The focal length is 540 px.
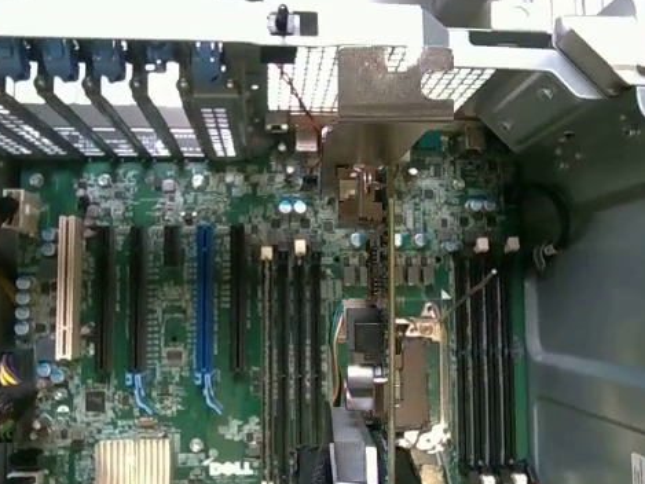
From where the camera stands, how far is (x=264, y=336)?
336mm

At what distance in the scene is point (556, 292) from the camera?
325mm

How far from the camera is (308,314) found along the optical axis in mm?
341

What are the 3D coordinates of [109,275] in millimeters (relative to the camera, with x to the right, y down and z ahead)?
(-132, 21, 330)

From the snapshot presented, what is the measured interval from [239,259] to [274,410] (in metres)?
0.10

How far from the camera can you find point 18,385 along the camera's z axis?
0.27 metres

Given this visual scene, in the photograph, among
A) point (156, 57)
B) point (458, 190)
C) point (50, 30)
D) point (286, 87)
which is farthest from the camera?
point (458, 190)

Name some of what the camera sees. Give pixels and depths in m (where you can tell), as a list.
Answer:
- motherboard (168,381): 0.330 m
- gpu (383,325)

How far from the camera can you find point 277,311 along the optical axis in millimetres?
339

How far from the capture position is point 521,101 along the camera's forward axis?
275 millimetres

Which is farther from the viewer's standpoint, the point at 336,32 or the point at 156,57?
the point at 156,57

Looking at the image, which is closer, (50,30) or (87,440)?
(50,30)

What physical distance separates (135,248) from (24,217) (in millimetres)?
65

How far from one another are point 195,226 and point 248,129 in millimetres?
76

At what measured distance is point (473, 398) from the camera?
34.4 cm

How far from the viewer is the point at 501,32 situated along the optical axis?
0.23m

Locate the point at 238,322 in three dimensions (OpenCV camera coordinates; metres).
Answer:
(-0.052, 0.049, 0.330)

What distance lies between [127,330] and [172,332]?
28mm
